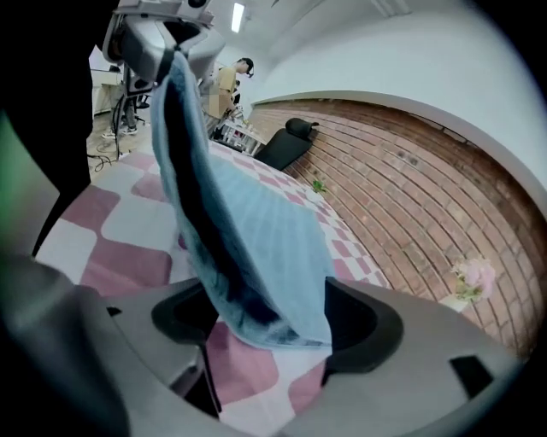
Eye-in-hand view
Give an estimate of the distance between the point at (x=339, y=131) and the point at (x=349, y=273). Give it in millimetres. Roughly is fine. 900 mm
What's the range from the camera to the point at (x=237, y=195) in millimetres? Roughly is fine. 257 mm
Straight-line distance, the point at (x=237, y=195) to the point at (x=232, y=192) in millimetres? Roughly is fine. 10 mm
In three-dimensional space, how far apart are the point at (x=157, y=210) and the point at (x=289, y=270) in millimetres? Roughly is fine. 198 mm
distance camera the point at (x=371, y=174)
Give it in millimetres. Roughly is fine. 539 mm
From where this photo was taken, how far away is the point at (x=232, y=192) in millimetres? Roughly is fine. 255 mm
